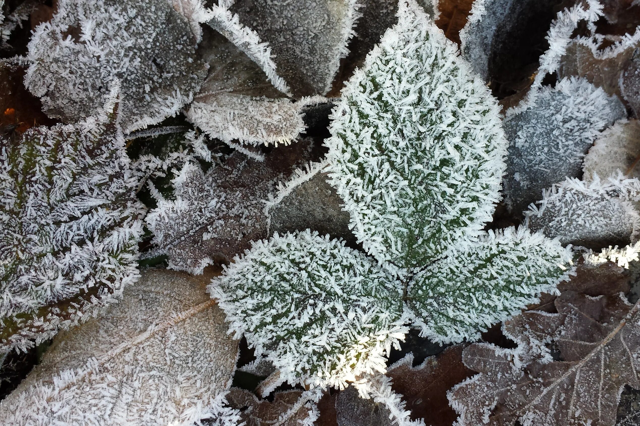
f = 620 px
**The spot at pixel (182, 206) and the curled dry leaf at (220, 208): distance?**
Around 0.008 metres.

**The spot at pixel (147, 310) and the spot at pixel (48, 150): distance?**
Around 0.041 metres.

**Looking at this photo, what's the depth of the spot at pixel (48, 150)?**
I'd estimate 0.131 metres.

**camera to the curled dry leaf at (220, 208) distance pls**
Roughly 0.143 metres from the viewpoint.

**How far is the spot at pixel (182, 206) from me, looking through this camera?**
Roughly 0.140 metres from the viewpoint.

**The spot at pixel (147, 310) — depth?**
The depth is 0.144 metres.

